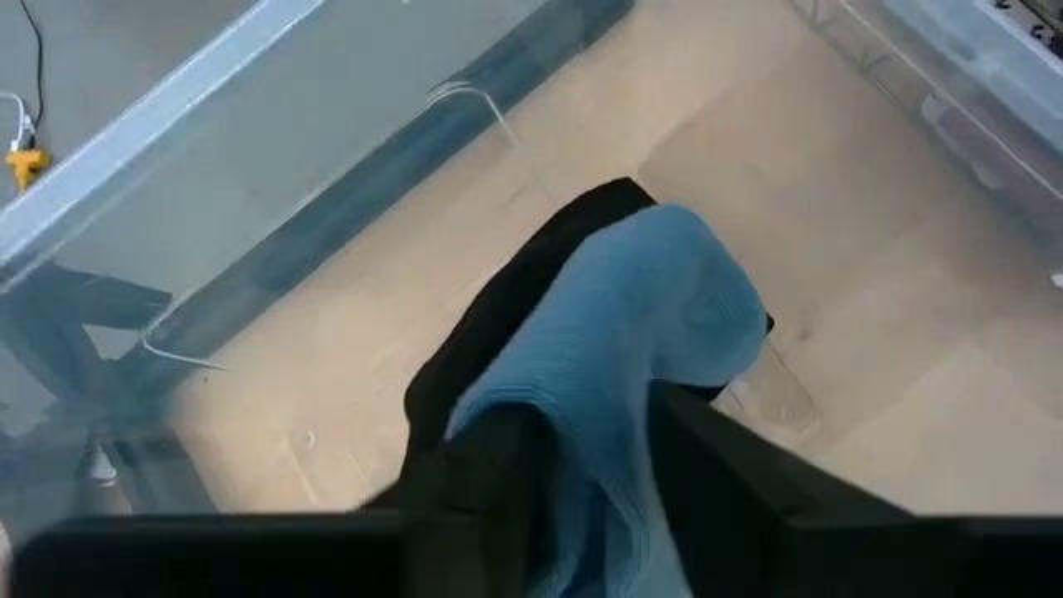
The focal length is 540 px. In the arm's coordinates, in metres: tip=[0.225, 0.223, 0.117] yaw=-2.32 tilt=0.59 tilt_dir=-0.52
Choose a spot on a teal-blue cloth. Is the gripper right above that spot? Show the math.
Teal-blue cloth: pixel (640, 324)
Going straight down, the gripper lands at: (585, 398)
Gap right in the image ≈ 0.012 m
Gap up in the image ≈ 0.014 m
Image right, in the arm's axes = (cos(yaw), sin(yaw)) = (cos(-2.32), sin(-2.32)) = (-0.681, -0.732)
Image up, in the arm's axes = (-sin(yaw), cos(yaw)) = (0.732, -0.681)
Move = gap right × image right + gap up × image up = 0.012 × (-0.681, -0.732) + 0.014 × (0.732, -0.681) = (0.002, -0.018) m
Goal = tip + move = (0.225, 0.223) + (0.002, -0.018) = (0.227, 0.205) m
Distance to move = √(0.002² + (-0.018)²) = 0.018 m
Lined up (within 0.02 m)? 0.018 < 0.02, so yes
